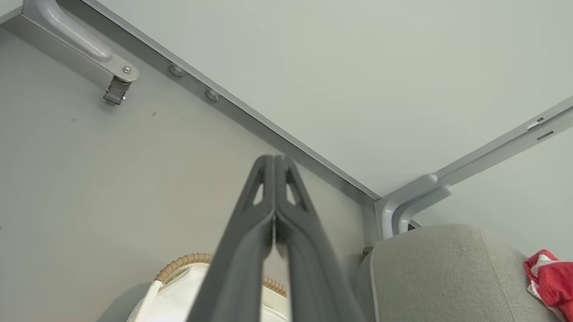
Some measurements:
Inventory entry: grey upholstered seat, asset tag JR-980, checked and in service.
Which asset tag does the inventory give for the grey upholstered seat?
The asset tag is JR-980.
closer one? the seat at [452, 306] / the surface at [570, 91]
That's the seat at [452, 306].
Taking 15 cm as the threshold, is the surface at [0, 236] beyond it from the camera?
yes
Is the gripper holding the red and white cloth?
No, it isn't.
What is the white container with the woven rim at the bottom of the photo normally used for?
Holding or storing things
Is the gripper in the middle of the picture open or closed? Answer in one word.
Closed
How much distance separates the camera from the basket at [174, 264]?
Roughly 36.3 cm.
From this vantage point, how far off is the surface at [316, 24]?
It's about 58.8 cm away.
